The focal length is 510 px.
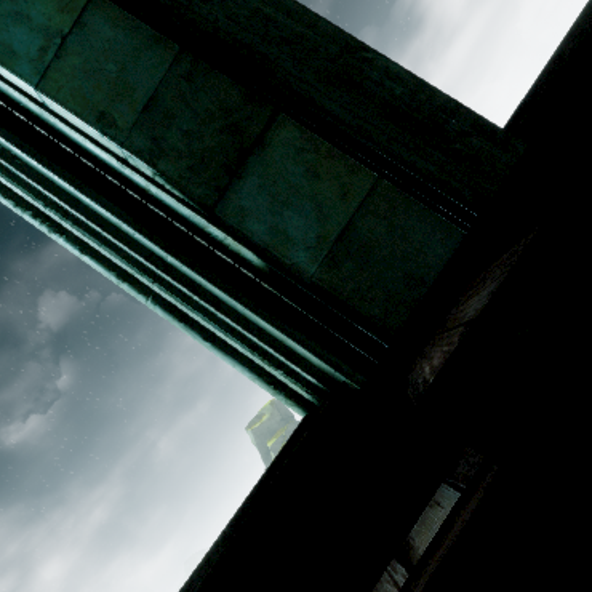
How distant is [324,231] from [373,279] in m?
0.23

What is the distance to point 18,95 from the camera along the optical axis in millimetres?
2115

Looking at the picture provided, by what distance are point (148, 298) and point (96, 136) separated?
663 mm

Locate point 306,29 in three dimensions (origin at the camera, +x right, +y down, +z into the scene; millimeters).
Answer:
(46, -976, 2049)

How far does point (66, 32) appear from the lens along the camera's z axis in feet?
6.41

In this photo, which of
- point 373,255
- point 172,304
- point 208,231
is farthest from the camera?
point 172,304

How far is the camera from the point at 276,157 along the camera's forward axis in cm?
177

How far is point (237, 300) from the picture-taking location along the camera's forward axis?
2.09 m

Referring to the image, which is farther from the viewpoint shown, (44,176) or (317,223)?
(44,176)

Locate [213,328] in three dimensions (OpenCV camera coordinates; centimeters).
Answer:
(-34, 15, 218)

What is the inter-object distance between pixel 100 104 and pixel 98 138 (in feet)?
0.36

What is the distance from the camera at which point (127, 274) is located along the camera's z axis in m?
2.30

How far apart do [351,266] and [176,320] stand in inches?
36.0

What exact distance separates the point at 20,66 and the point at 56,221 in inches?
25.1

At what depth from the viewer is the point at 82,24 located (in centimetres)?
194

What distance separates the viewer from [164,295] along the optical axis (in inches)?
88.5

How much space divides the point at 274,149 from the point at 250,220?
0.24m

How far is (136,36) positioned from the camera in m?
1.90

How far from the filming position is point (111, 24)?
6.32ft

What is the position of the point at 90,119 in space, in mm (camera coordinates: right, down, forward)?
(-702, -593, 1903)

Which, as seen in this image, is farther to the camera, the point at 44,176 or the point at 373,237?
the point at 44,176

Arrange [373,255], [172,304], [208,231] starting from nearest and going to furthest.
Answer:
[373,255] → [208,231] → [172,304]

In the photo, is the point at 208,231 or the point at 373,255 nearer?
the point at 373,255
